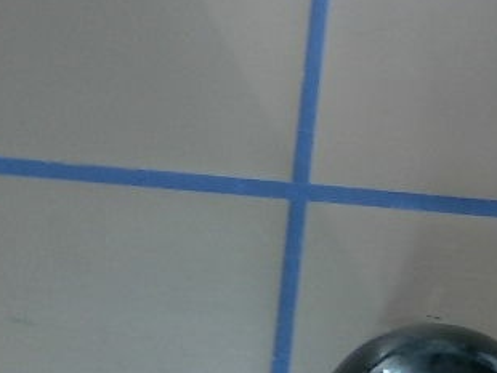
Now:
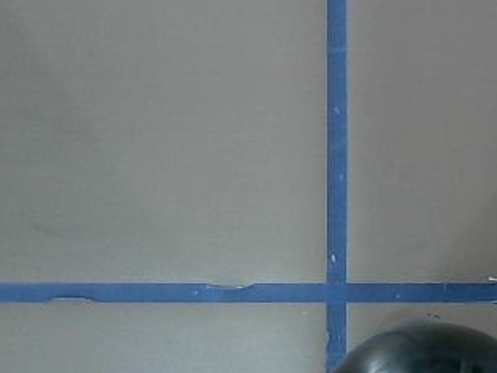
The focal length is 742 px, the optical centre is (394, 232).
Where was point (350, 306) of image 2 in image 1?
out of view
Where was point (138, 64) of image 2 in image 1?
out of view
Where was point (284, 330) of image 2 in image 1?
out of view
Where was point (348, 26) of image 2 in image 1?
out of view
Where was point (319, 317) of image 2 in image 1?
out of view
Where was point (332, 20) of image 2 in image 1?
out of view
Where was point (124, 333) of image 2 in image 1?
out of view
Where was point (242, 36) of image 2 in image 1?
out of view
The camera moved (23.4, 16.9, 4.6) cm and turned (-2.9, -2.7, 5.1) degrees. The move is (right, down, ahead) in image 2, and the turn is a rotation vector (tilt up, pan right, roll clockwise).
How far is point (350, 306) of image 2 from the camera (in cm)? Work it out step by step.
Match in image 1: out of view, so can't triangulate
Depth by eye ≈ 37.3 cm
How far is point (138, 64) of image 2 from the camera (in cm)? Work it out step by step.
Match in image 1: out of view, so can't triangulate
Depth by eye ≈ 37.4 cm
